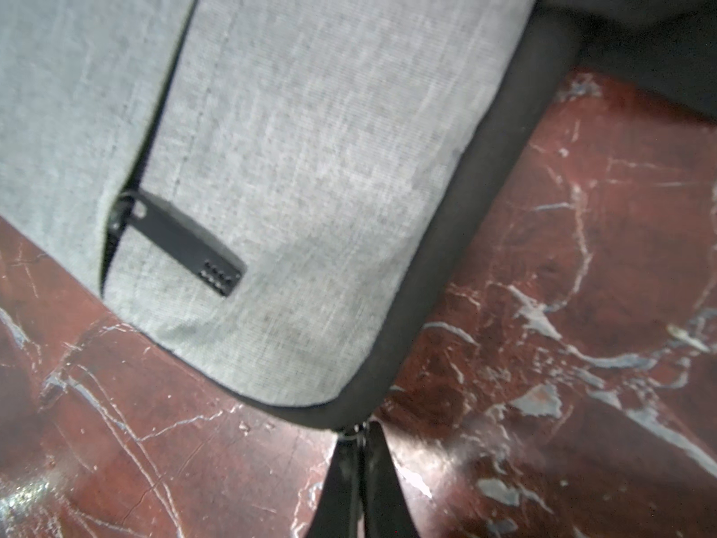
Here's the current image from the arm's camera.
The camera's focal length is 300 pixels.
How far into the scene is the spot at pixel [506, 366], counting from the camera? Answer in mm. Roughly 95 mm.
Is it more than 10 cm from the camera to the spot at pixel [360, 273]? No.
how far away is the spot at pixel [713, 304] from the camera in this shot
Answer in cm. Roughly 8.0 cm.
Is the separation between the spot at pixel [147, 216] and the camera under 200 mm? Yes.
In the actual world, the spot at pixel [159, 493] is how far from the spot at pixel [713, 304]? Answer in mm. Roughly 216 mm.
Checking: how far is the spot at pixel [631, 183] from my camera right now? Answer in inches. Roughly 3.2 in.
